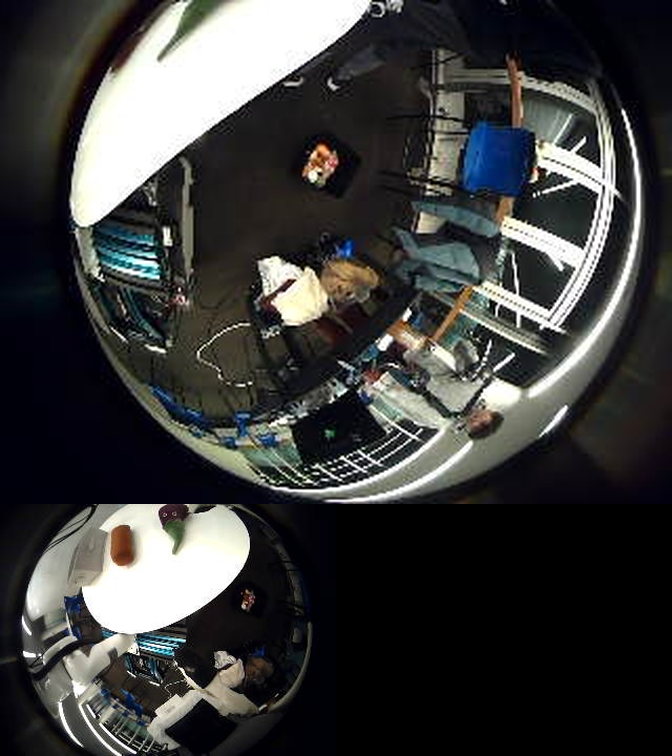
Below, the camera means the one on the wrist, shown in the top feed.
**Question:** the spot at pixel [356, 347] or the spot at pixel [253, 225] nearer to camera
**Answer:** the spot at pixel [356, 347]

**Question:** Depth reading at the spot at pixel [315, 219]?
**Answer:** 115.0 centimetres

**Question:** Measure the straight-line distance from the black bin at [326, 164] to the spot at pixel [330, 174].
**Answer:** 9.1 centimetres

**Question:** What's the straight distance from the cluttered desk at [315, 303] over to the spot at pixel [478, 282]?
**Answer:** 110.9 centimetres

**Question:** I'd like the distance from the camera to the cluttered desk at [315, 303].
**Answer:** 95.6 centimetres

